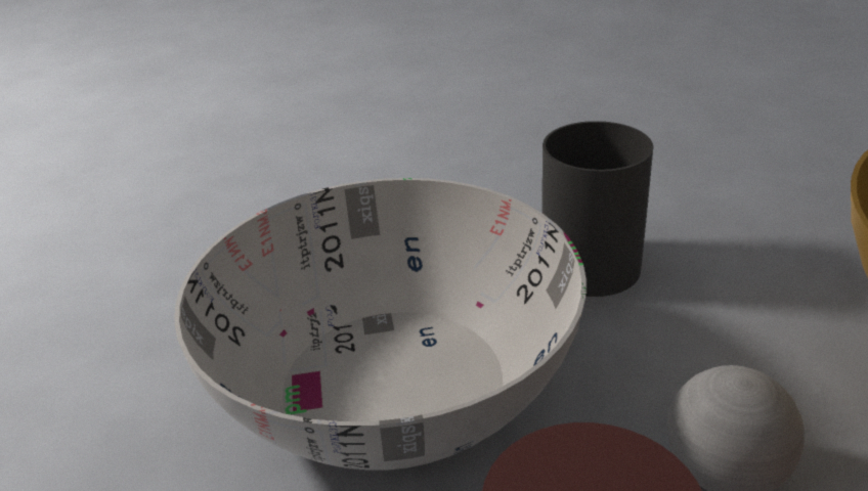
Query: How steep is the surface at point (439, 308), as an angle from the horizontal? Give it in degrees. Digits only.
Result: 47
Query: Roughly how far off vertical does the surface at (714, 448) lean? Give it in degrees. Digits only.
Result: 26
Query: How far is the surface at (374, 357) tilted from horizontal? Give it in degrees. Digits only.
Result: 0
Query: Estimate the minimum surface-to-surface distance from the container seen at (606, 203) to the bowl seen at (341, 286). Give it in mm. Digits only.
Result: 19
